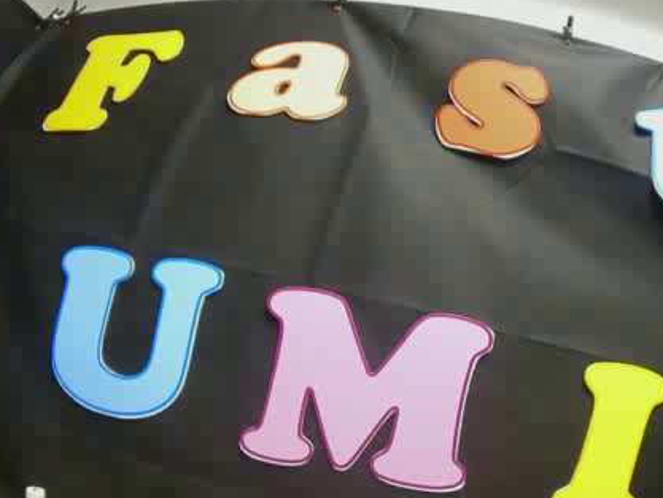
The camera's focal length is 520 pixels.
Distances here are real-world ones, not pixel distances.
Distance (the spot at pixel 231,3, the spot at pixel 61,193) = 57.7 cm
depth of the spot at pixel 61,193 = 94.0 cm
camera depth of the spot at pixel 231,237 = 84.7 cm
